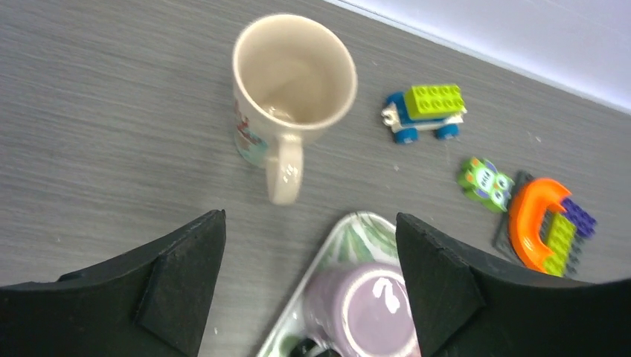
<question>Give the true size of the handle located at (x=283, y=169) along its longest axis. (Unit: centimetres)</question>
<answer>Roughly 5.1 cm</answer>
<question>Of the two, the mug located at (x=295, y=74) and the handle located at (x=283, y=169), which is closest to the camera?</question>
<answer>The handle</answer>
